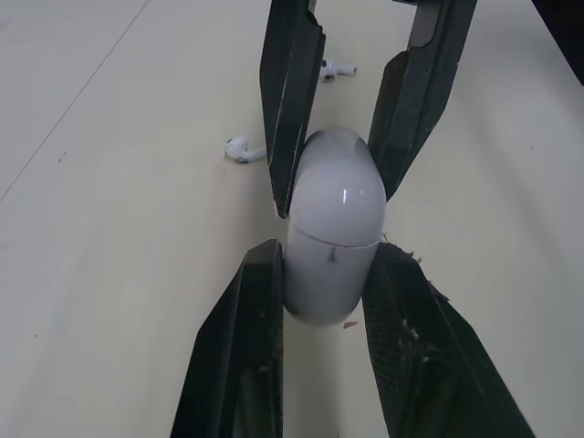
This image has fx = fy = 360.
The earbud case is at a depth of 73 mm.
To grasp the earbud case, the gripper must open about 20 mm.
End to end, the earbud case spans about 52 mm.
